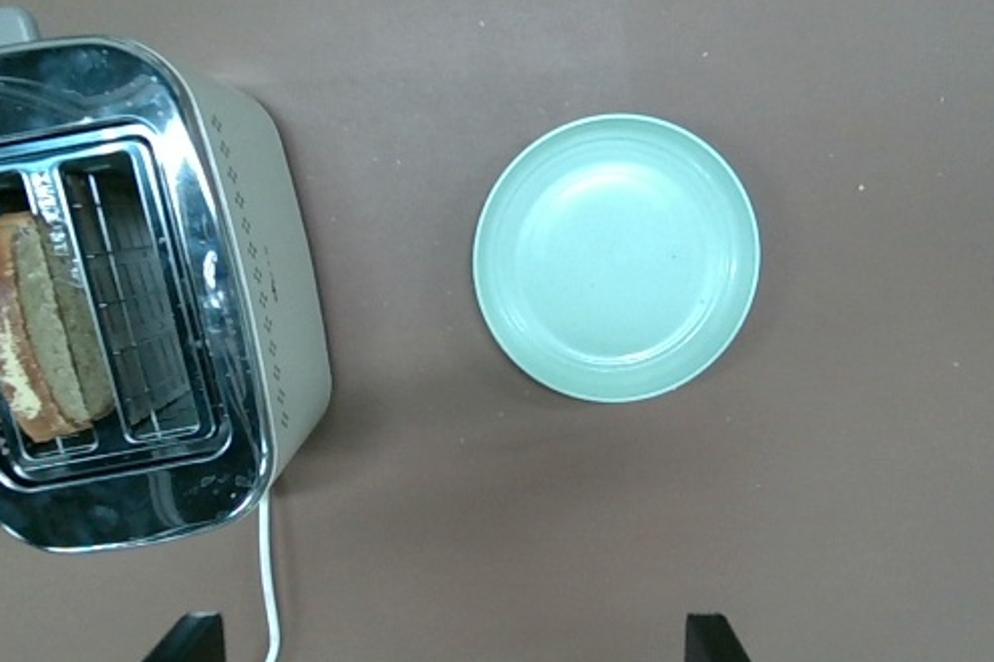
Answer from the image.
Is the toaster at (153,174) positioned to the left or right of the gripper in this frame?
left
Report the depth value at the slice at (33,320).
roughly 336 mm
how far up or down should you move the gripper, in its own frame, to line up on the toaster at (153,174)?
120 mm up
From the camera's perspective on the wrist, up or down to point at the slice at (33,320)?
up
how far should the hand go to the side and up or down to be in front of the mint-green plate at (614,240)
85 mm right; 94 mm up
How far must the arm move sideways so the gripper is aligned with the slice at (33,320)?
196 mm left
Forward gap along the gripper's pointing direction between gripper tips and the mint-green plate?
roughly 398 mm
